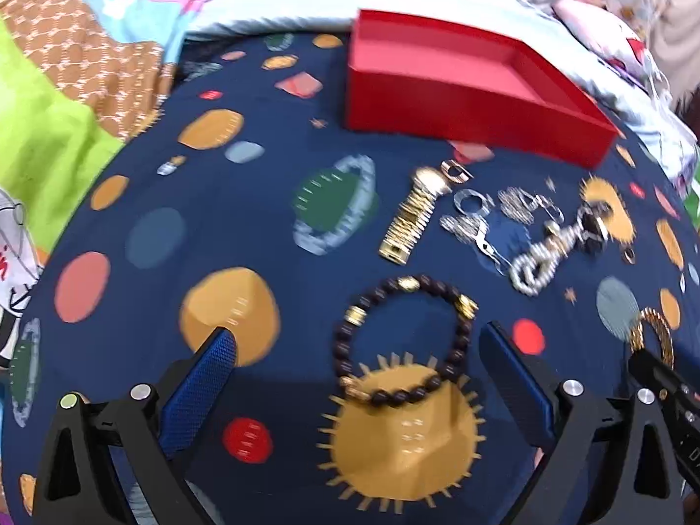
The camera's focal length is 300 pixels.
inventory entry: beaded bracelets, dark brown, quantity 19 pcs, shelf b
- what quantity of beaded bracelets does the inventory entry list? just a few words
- 19 pcs
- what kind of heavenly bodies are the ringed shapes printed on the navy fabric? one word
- planets
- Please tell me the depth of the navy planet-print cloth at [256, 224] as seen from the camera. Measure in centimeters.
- 15.7 cm
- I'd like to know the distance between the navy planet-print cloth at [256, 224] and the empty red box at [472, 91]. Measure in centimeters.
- 16.1 cm
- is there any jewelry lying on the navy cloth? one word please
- yes
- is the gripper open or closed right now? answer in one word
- open
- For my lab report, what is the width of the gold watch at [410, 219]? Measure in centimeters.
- 1.9 cm
